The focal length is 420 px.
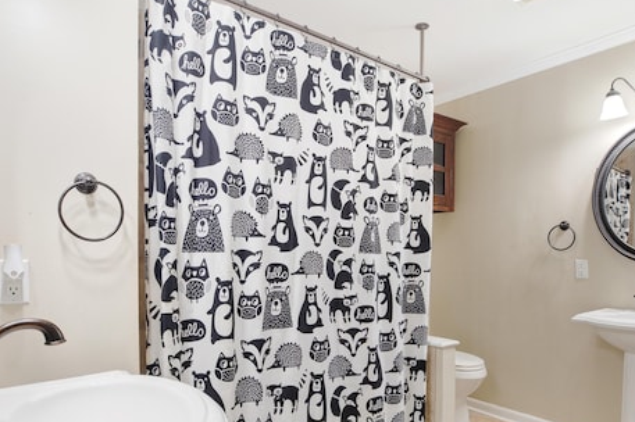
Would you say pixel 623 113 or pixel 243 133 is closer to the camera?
pixel 243 133

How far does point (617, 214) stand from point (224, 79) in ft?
7.66

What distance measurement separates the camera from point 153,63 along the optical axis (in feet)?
5.02

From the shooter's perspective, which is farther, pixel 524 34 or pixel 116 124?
pixel 524 34

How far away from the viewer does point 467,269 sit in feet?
10.7

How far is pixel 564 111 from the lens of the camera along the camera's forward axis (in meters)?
2.76

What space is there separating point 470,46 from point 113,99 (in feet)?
7.39

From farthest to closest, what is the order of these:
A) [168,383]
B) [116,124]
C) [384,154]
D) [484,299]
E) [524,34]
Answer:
[484,299], [524,34], [384,154], [116,124], [168,383]

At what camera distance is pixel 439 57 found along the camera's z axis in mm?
2906

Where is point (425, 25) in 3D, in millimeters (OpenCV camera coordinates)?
(619, -1047, 2484)

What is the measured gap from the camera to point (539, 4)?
2.28 meters

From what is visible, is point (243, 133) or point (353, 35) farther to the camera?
point (353, 35)

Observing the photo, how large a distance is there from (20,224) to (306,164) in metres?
1.07

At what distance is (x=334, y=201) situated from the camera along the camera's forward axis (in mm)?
1951

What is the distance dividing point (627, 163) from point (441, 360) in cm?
159

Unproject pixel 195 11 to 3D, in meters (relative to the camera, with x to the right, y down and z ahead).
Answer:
(-0.45, -0.73, 1.62)

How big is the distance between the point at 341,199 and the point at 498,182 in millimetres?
1655

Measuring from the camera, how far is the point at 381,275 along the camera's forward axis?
82.6 inches

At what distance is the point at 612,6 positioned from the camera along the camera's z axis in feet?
7.50

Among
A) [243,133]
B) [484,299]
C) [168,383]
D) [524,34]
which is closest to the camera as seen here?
[168,383]

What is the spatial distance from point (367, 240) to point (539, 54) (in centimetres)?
185

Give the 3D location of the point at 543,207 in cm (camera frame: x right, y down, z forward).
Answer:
(152, -2, 283)

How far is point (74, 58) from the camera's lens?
1248 mm
